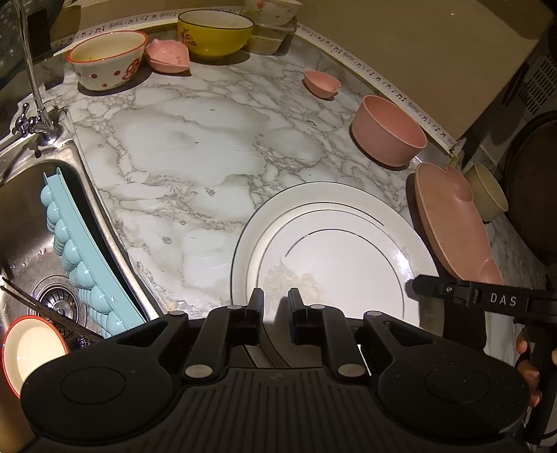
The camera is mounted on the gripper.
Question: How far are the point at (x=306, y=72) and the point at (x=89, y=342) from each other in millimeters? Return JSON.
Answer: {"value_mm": 534}

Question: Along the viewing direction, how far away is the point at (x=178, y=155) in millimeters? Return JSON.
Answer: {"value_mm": 250}

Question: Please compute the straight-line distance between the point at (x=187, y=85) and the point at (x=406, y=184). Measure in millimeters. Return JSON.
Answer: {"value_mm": 348}

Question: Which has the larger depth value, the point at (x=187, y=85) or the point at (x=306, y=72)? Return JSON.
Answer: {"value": "point at (x=306, y=72)"}

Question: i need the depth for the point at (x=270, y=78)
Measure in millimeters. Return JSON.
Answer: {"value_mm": 383}

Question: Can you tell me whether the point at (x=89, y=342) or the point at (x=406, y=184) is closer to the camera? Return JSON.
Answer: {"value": "point at (x=89, y=342)"}

